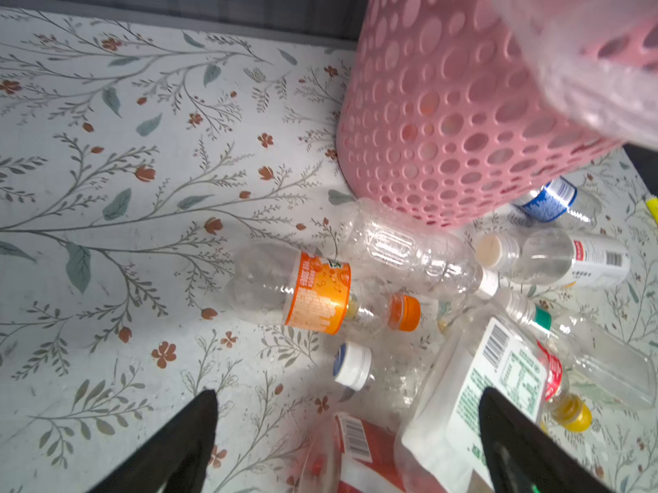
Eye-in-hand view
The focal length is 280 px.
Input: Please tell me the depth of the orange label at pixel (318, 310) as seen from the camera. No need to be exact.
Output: 20 centimeters from the camera.
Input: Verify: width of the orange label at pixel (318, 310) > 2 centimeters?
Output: Yes.
